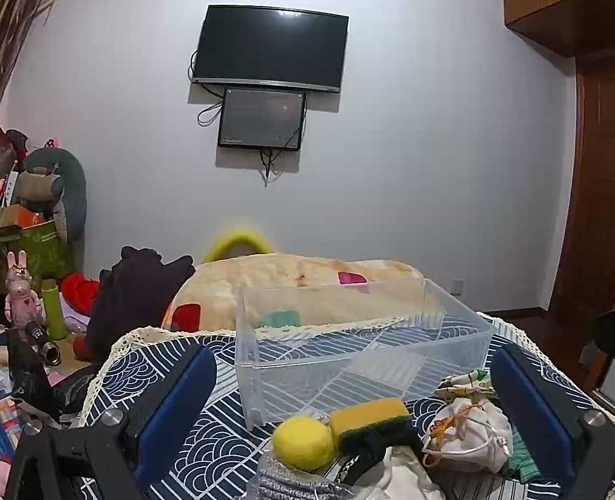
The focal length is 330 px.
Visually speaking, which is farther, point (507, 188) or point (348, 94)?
point (507, 188)

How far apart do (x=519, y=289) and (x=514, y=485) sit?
226.2cm

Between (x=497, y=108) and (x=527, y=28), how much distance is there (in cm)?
67.6

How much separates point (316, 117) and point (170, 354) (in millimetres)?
1440

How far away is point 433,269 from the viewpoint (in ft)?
6.078

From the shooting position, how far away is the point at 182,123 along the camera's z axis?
1484 millimetres

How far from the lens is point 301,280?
866 millimetres

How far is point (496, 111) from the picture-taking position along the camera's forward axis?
1660mm

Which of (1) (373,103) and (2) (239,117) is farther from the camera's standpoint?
(1) (373,103)

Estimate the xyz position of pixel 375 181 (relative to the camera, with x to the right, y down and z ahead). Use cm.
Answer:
(34.8, -36.1, 168.1)

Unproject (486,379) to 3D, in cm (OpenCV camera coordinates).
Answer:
(14.1, 10.5, 22.4)

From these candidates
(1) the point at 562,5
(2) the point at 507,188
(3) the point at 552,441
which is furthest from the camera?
(2) the point at 507,188

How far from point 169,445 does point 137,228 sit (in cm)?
173.3

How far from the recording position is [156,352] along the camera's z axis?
374mm

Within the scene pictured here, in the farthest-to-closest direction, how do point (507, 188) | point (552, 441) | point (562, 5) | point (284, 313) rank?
point (507, 188) > point (562, 5) > point (284, 313) > point (552, 441)

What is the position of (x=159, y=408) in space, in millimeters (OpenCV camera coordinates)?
(-40, 41, 74)

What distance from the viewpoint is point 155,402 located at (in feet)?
0.247

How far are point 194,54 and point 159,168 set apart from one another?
0.604m

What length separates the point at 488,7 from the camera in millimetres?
1477

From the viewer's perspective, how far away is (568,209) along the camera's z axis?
1.801 meters

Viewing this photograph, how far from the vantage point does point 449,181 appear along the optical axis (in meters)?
1.731

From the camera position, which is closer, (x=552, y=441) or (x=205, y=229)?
(x=552, y=441)

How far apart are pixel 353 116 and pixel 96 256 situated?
5.153 ft
